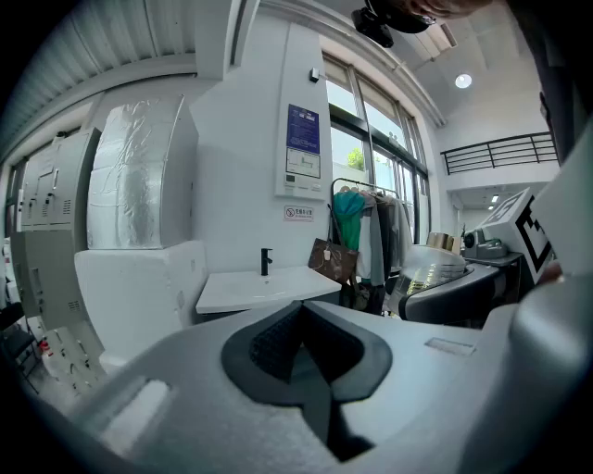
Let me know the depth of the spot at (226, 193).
That's 0.837 m.

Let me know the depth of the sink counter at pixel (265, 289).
That's 0.680 m.

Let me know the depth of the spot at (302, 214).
That's 1.075 m.

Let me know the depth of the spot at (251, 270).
That's 0.926 m.

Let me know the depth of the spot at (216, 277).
That's 0.767 m.

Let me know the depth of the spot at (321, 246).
That's 1.079 m.

